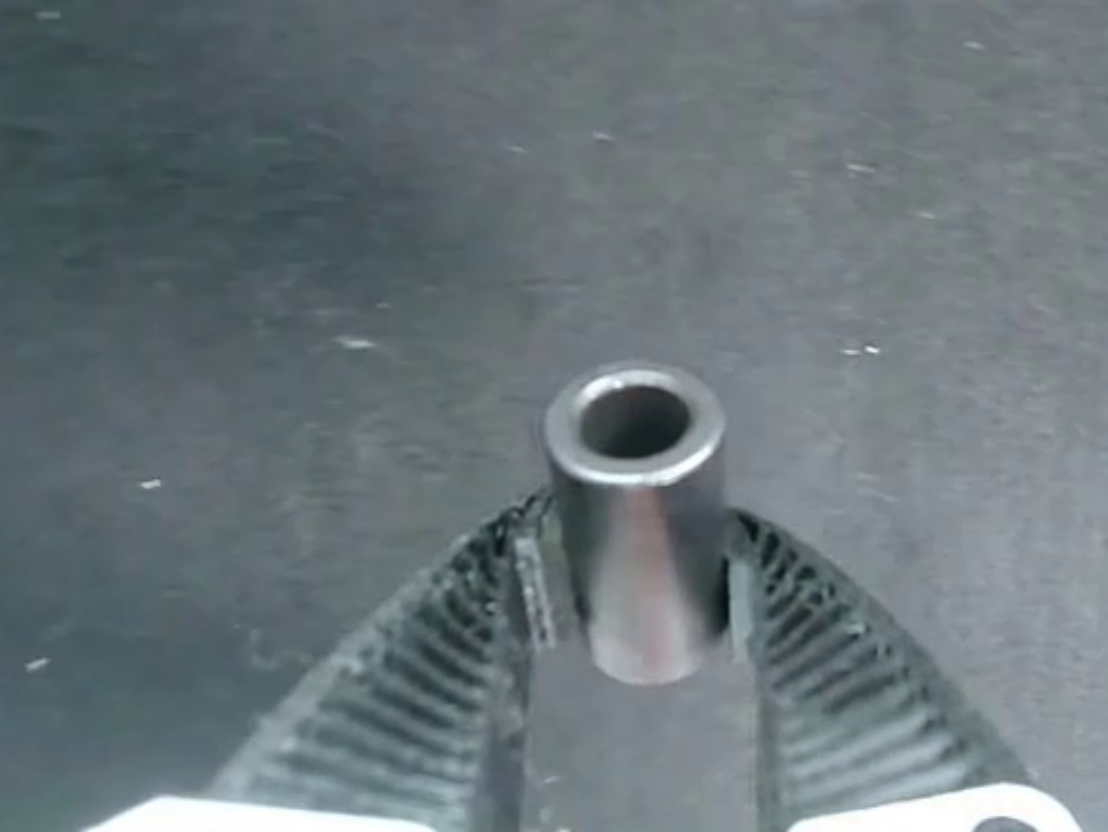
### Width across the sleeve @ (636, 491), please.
Close to 1.8 centimeters.

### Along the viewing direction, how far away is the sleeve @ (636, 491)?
10.1 centimeters from the camera.

